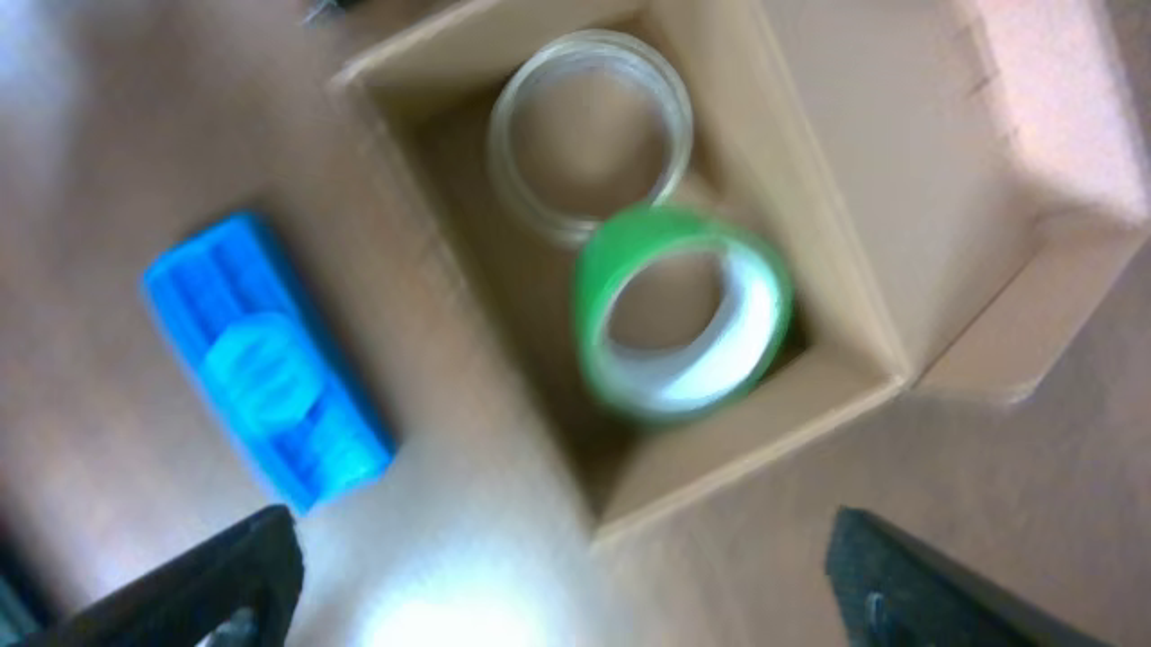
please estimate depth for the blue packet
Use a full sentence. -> The blue packet lies at roughly 28.0 centimetres from the camera.
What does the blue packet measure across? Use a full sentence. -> A grasp on the blue packet requires a jaw opening of about 6.2 centimetres.
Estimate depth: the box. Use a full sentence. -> The depth at the box is 23.5 centimetres.
